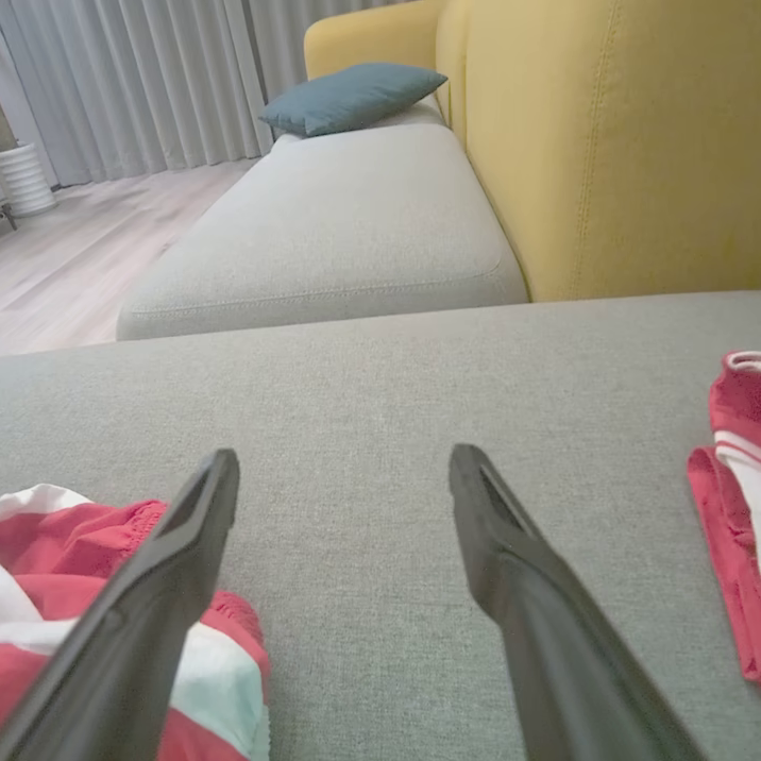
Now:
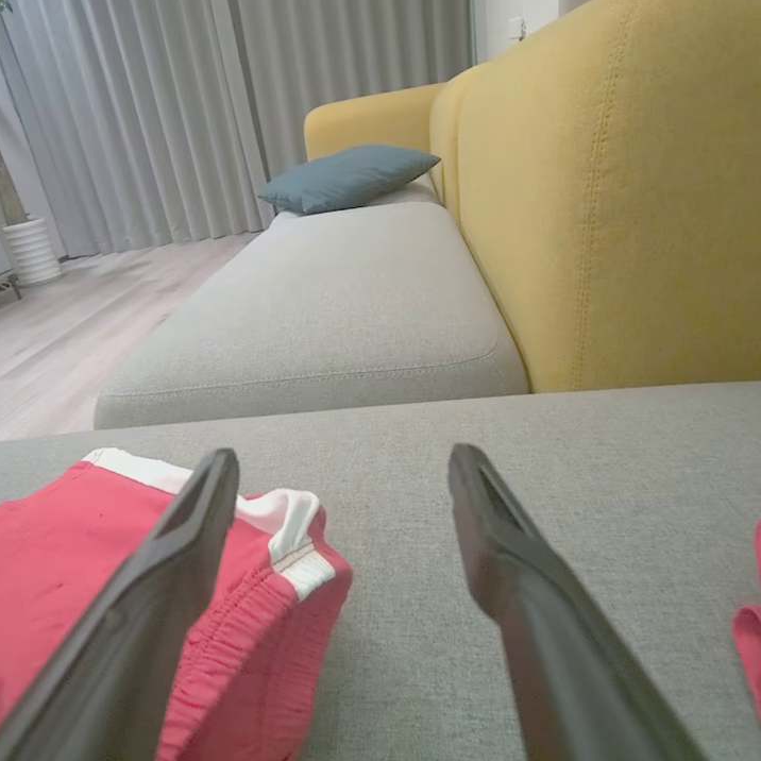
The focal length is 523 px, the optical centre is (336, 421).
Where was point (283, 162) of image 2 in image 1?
[281, 84]
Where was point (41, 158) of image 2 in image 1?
[28, 79]
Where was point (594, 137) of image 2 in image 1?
[600, 52]
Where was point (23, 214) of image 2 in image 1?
[13, 139]
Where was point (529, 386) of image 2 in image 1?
[529, 296]
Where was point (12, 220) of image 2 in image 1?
[1, 146]
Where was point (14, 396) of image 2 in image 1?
[21, 326]
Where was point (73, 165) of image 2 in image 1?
[61, 86]
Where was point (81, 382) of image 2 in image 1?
[87, 311]
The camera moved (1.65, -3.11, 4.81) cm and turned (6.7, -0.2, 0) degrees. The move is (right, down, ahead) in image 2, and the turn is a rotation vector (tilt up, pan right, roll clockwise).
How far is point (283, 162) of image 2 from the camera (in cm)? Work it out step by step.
In image 1: (281, 84)
Lens distortion: small
With the camera's turn undone = (281, 84) rotated by (-6.7, 0.2, 0) degrees = (286, 165)
Shift in x = 286 − 283 = 3 px, too small to triangulate
Depth ≈ 351.0 cm
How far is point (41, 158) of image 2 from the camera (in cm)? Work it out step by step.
In image 1: (28, 79)
Lens distortion: too large to triangulate
Depth ≈ 364.7 cm
